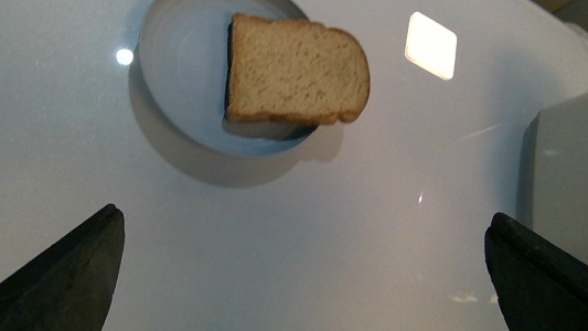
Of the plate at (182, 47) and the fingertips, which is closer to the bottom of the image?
the fingertips

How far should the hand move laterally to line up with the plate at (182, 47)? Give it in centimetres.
left by 8.3

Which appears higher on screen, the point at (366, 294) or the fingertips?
the fingertips

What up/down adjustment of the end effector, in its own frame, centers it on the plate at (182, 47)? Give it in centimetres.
down by 7.1

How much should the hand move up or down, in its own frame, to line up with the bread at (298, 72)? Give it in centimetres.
down by 9.2

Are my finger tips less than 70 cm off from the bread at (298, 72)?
yes

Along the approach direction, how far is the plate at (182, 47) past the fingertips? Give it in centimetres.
32.2

